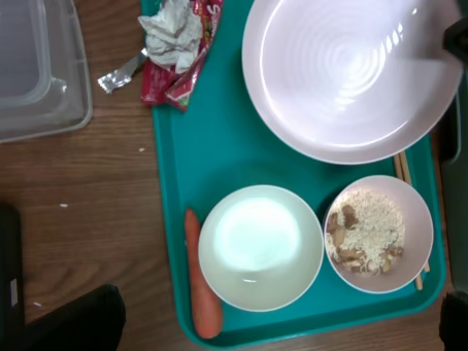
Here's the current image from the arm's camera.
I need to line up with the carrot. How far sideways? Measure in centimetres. left 7.6 cm
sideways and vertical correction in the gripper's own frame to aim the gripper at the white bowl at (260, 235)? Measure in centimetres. left 2.5 cm, then down 13.2 cm
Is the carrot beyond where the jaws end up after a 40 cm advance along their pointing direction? no
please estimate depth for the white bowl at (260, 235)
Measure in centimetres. about 35.8 cm
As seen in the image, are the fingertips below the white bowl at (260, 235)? yes
